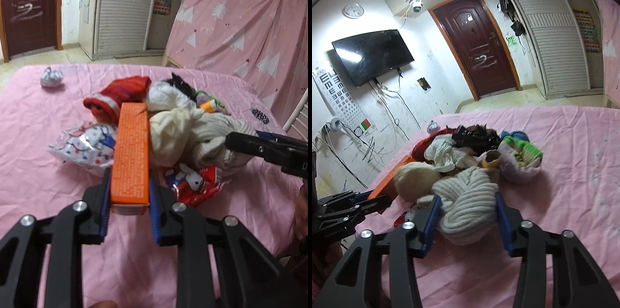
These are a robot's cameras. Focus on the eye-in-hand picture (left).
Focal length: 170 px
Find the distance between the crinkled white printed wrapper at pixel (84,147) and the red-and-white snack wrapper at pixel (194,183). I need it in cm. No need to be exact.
10 cm
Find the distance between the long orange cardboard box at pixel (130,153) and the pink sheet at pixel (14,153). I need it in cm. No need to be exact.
14 cm
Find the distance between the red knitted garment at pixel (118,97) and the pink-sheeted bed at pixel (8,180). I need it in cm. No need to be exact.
14 cm
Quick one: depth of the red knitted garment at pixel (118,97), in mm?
168 mm
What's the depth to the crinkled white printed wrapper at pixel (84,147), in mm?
149 mm
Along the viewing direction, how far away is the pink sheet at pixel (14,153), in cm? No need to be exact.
17 cm
